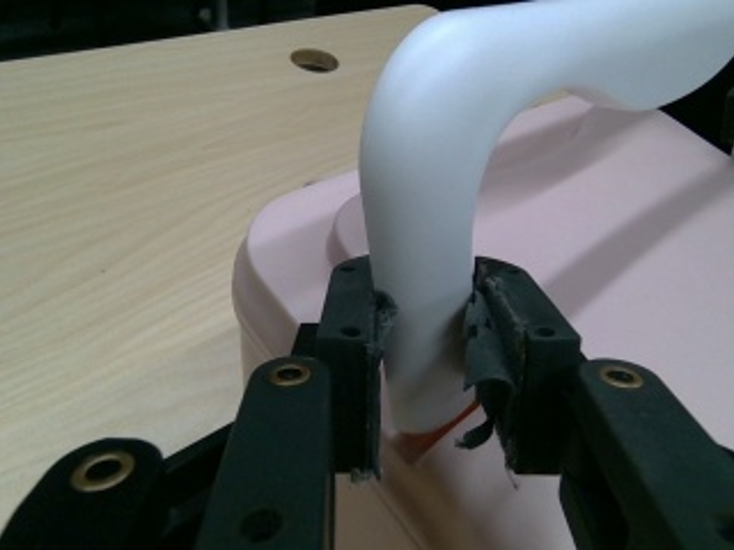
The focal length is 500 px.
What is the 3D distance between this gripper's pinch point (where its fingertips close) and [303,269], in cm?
4.6

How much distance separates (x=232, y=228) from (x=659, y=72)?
282 mm

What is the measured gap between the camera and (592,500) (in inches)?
2.69

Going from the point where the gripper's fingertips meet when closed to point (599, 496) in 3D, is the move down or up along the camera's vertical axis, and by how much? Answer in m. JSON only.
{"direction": "down", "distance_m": 0.023}

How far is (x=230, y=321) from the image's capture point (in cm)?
28.9

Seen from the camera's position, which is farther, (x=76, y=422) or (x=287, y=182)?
(x=287, y=182)

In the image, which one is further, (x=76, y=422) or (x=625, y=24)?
(x=76, y=422)

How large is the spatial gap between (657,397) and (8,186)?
0.384 meters

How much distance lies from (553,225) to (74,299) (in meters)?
0.254

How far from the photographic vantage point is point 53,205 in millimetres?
323

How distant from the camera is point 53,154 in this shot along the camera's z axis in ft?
1.161

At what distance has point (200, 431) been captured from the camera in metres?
0.244

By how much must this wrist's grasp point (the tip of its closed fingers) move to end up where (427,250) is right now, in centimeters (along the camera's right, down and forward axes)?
(-0.3, -1.2, -2.8)

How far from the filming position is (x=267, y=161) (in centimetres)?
39.1

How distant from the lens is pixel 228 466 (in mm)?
55

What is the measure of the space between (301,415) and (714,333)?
0.453 feet

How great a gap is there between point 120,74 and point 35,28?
151.0 centimetres

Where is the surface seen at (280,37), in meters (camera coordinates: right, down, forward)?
(-0.091, -0.253, 0.531)

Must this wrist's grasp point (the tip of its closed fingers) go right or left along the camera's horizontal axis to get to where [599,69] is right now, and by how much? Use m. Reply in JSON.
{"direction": "right", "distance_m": 0.028}

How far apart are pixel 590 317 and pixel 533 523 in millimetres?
72

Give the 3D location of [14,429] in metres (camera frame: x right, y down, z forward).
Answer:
(-0.160, 0.070, 0.231)

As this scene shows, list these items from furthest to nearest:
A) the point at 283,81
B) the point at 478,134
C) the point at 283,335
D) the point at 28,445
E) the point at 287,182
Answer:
the point at 283,81
the point at 287,182
the point at 28,445
the point at 283,335
the point at 478,134

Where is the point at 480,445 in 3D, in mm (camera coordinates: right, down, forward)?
(21, 31, 91)

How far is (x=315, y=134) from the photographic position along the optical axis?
42.7cm

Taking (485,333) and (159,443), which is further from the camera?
(159,443)

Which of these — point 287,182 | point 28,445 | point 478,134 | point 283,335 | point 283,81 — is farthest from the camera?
point 283,81

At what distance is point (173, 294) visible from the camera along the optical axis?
0.294 metres
